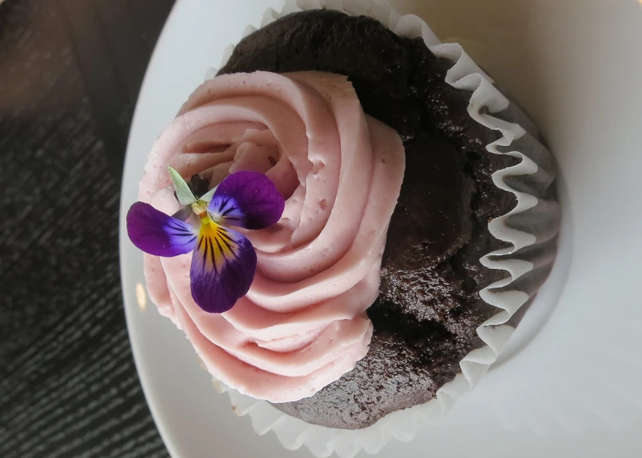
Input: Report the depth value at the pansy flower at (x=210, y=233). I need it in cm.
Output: It's 12.5 cm away.
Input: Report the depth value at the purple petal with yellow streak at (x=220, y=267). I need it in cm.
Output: It's 12.5 cm away.
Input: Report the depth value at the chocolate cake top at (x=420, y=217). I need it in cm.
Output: It's 12.9 cm away.
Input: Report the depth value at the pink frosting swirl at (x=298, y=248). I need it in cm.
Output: It's 12.8 cm away.
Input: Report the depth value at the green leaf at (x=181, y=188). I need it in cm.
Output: It's 12.2 cm away.
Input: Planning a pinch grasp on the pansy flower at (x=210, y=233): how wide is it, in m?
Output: 0.023 m, roughly.
